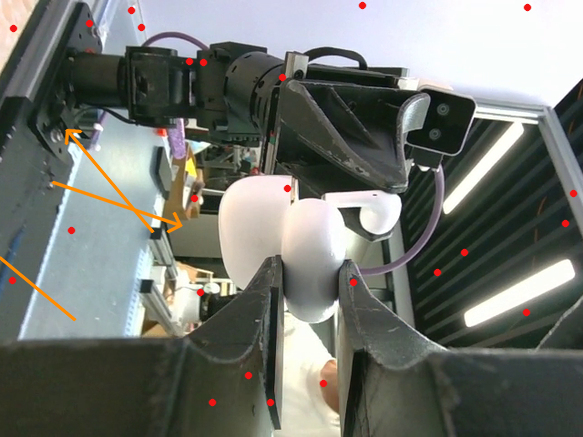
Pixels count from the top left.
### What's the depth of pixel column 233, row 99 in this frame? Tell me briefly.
It's 30.3cm away.

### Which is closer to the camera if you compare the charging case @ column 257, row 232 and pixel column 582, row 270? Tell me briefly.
Closer: the charging case @ column 257, row 232

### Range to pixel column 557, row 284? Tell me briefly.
Somewhere near 240.8cm.

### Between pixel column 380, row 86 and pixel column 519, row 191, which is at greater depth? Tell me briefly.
Pixel column 519, row 191, I'd say.

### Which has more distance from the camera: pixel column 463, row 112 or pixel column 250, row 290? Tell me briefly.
Pixel column 463, row 112 is further.

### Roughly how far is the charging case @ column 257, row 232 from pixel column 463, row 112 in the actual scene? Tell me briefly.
roughly 19.7cm

